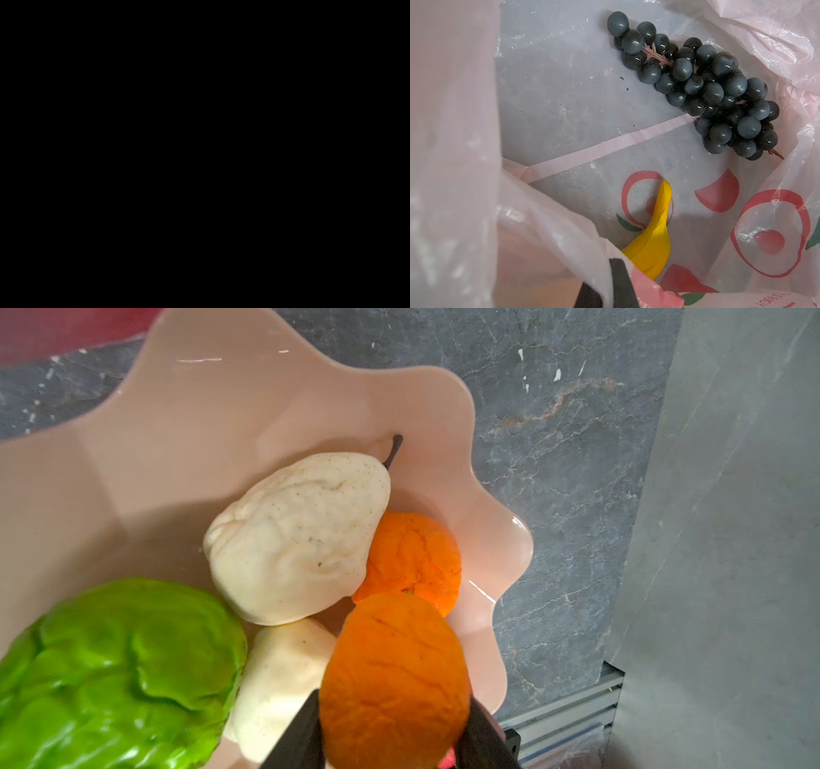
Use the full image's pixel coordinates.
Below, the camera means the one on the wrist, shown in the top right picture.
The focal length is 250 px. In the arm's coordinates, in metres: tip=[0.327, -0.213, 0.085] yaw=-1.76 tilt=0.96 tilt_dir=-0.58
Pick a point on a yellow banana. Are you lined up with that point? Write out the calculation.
Yellow banana: at (654, 237)
Where the gripper would land if lowered straight down: (545, 273)
Error right in the image ≈ 0.071 m
Error up in the image ≈ 0.019 m
Image right, in the arm's axes = (cos(yaw), sin(yaw)) = (cos(-1.76), sin(-1.76)) = (-0.188, -0.982)
Image up, in the arm's axes = (-sin(yaw), cos(yaw)) = (0.982, -0.188)
Move = error right · image right + error up · image up = 0.071 · (-0.188, -0.982) + 0.019 · (0.982, -0.188) = (0.005, -0.073) m
New position = tip + move = (0.327, -0.213) + (0.005, -0.073) = (0.332, -0.286) m
Length of the move = √(0.005² + (-0.073)²) = 0.073 m
Lined up (within 0.02 m)? 0.073 ≥ 0.02, so no
